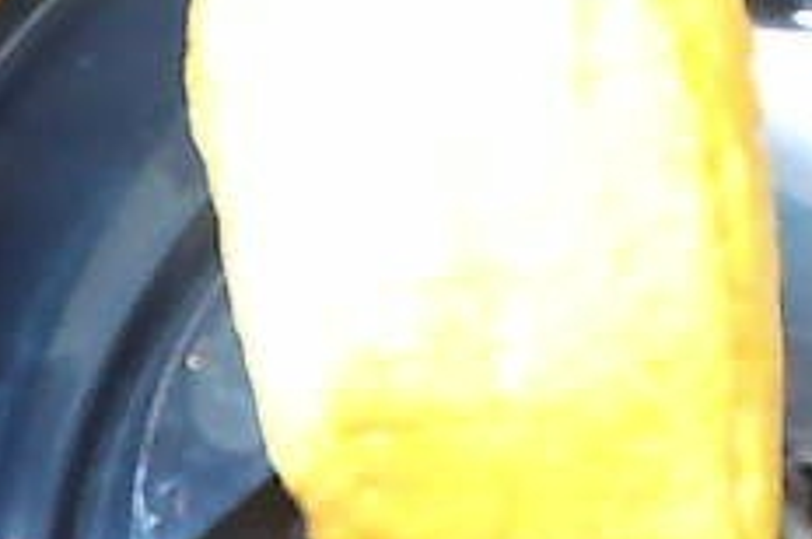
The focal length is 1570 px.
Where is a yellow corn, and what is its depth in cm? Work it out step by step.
Position in the image: (470, 89)
Opposite edges: (266, 430), (779, 363)
Size in the image = sqrt((779 - 266)**2 + (430 - 363)**2) = 517 px
True size ~ 3.5 cm
Distance from the camera = focal length * true size / size in the image = 1570 * 3.5 / 517 = 10.6 cm
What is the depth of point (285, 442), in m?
0.107
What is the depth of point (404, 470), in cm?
10.2
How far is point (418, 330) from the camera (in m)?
0.102
